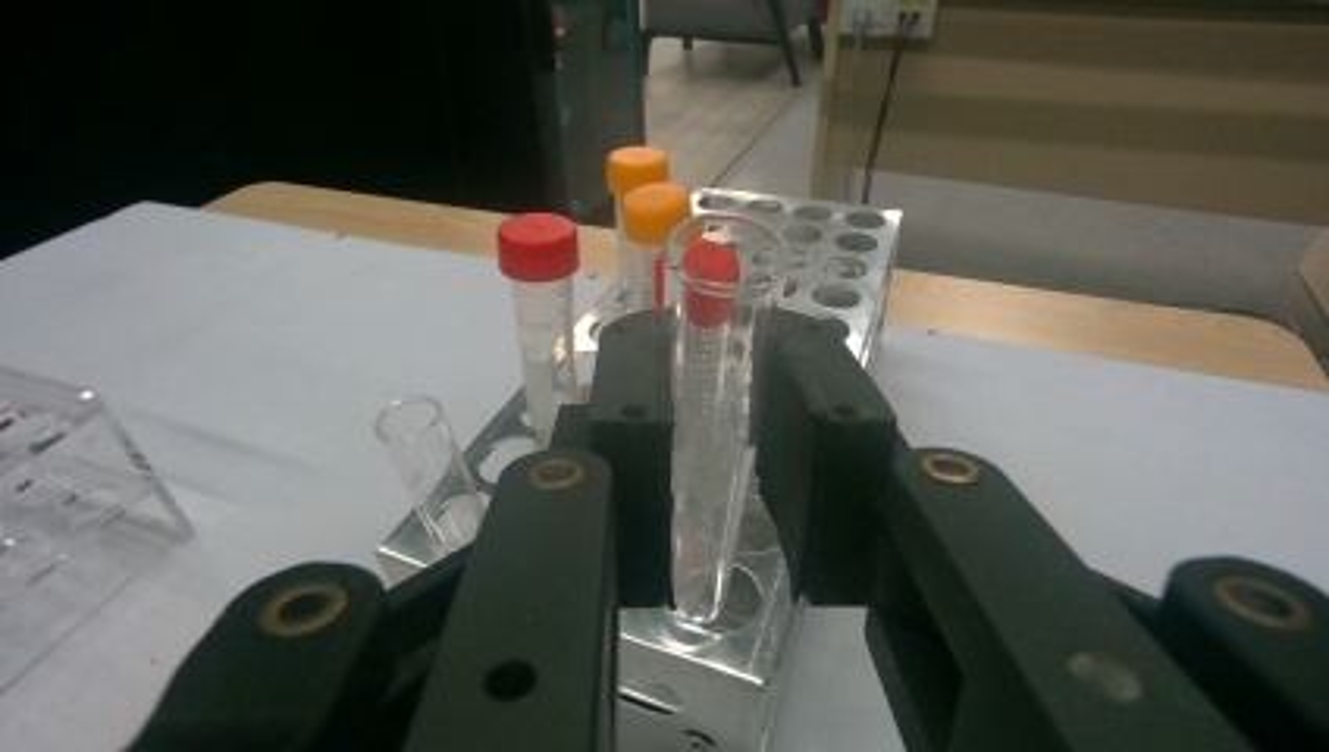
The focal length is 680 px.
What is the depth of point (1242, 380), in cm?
32.9
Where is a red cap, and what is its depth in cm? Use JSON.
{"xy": [537, 236], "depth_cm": 17.4}
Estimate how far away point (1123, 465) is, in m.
0.288
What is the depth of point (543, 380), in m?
0.199
